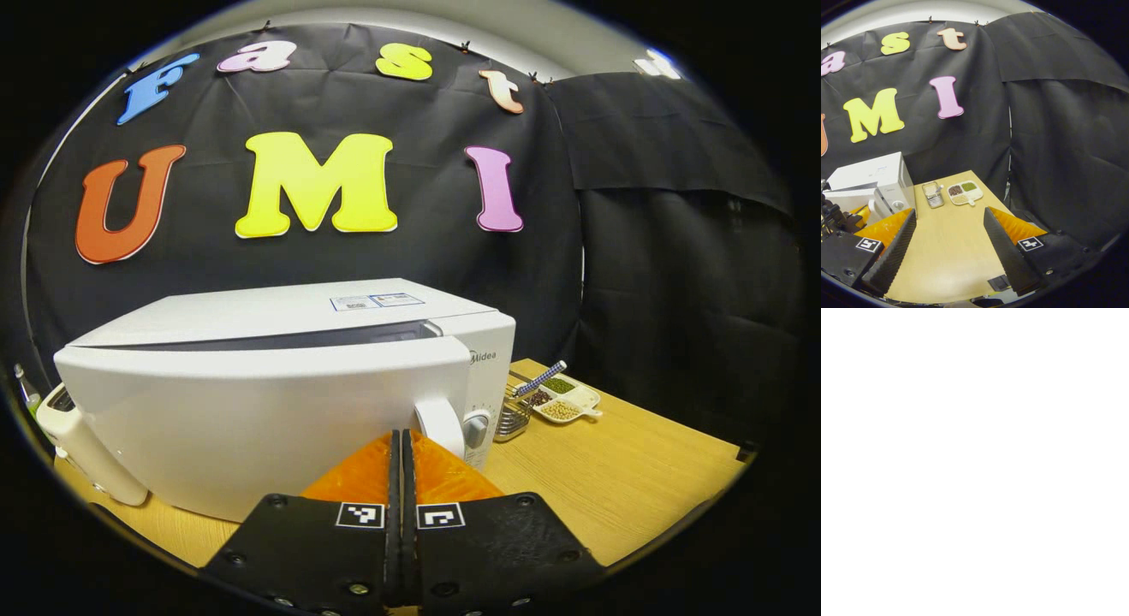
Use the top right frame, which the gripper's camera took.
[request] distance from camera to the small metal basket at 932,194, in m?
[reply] 0.585 m
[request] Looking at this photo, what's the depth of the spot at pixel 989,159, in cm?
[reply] 101.3 cm
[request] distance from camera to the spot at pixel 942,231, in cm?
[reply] 43.6 cm
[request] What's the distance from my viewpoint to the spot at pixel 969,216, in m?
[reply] 0.522 m
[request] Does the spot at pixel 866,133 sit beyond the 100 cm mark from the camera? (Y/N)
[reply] N
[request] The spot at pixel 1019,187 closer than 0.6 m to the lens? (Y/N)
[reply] N
